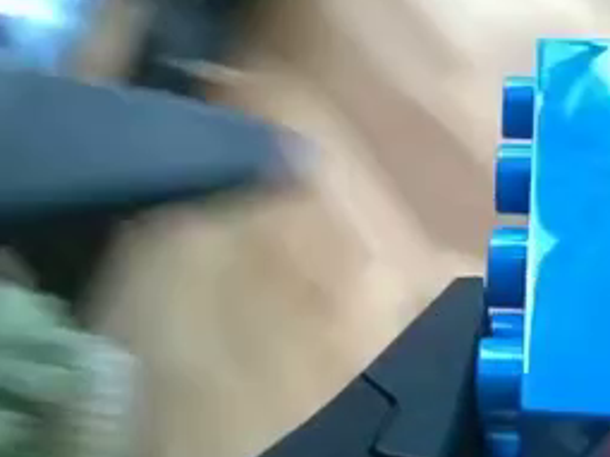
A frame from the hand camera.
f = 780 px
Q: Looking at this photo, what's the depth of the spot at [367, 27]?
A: 375 mm
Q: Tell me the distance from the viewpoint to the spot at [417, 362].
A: 78 mm
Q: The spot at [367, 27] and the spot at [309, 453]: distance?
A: 334 mm
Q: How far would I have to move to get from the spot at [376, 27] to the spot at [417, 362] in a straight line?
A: 313 mm
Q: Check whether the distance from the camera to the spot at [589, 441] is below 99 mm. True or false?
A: True
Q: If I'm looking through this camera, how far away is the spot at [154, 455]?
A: 506 mm
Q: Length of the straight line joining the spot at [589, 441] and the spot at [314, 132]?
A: 342 mm
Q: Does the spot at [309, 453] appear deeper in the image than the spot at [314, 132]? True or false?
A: False
